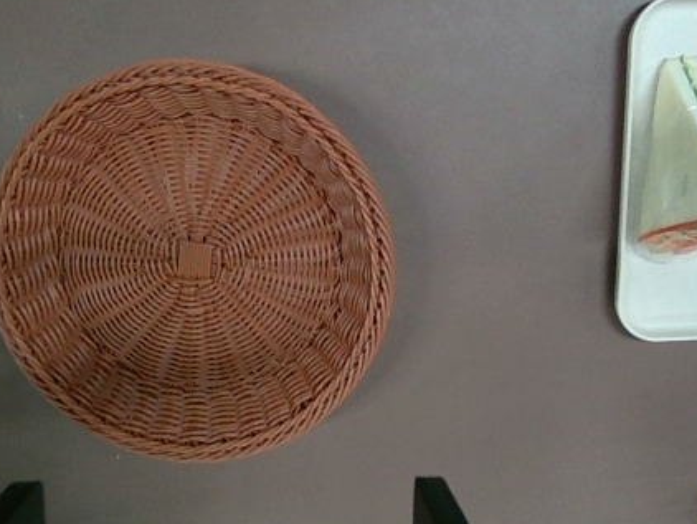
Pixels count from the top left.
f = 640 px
Can you estimate how wide the basket actually is?
a: 0.29 m
b: 0.52 m
a
